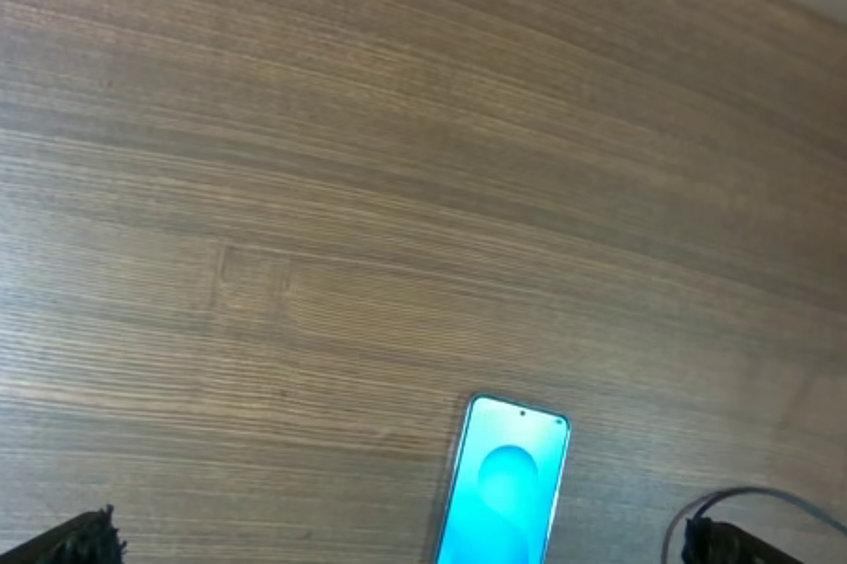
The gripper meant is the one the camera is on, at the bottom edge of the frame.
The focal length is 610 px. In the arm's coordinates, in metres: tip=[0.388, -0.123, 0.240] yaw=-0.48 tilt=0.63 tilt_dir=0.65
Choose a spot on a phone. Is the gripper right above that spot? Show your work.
Phone: at (510, 455)
Going straight down, the gripper lands at: (277, 443)
Offset right in the picture ≈ 0.140 m
Offset up in the picture ≈ -0.008 m
Picture right, in the arm's axes = (cos(yaw), sin(yaw)) = (cos(-0.48), sin(-0.48)) = (0.887, -0.462)
Picture up, in the arm's axes = (-sin(yaw), cos(yaw)) = (0.462, 0.887)
Move = offset right * picture right + offset up * picture up = 0.140 * (0.887, -0.462) + (-0.008) * (0.462, 0.887) = (0.120, -0.072) m
Goal = tip + move = (0.388, -0.123) + (0.120, -0.072) = (0.508, -0.195) m
Length of the move = sqrt(0.120^2 + (-0.072)^2) = 0.140 m
Lined up (within 0.02 m)? 0.140 >= 0.02, so no
